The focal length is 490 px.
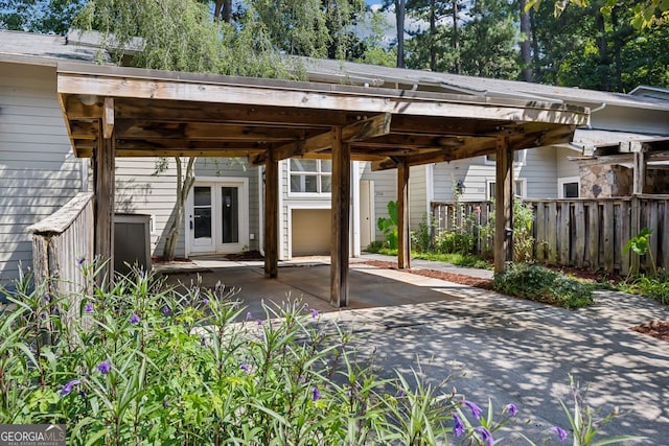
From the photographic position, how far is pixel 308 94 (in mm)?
5254

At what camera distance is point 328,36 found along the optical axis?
35.0 feet

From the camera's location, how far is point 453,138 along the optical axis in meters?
8.85

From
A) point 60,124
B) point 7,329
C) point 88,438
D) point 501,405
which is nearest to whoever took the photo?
point 88,438

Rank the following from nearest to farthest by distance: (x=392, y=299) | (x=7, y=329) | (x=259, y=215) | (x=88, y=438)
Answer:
(x=88, y=438)
(x=7, y=329)
(x=392, y=299)
(x=259, y=215)

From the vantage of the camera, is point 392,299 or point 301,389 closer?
point 301,389

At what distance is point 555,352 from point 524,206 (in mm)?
6588

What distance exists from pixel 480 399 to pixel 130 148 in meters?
6.88

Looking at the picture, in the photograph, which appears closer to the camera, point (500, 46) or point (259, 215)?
point (259, 215)

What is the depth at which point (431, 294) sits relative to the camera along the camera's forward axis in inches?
287

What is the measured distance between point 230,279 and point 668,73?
85.1 feet

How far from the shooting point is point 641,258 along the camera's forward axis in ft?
26.4

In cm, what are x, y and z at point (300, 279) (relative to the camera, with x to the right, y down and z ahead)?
(-62, 103, 891)

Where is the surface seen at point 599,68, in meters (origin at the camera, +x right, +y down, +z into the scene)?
(13.69, -8.00, 25.25)

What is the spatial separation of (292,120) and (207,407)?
4735mm

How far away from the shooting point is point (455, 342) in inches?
185

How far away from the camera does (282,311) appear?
225 centimetres

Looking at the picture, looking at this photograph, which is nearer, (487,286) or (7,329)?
(7,329)

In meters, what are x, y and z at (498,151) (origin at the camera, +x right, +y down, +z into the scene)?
(2.59, -1.13, 7.73)

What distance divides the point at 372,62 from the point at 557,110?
1518 cm

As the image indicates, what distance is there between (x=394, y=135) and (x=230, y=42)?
4203mm

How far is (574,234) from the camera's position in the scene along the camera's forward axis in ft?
31.0

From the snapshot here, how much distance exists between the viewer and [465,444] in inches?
109
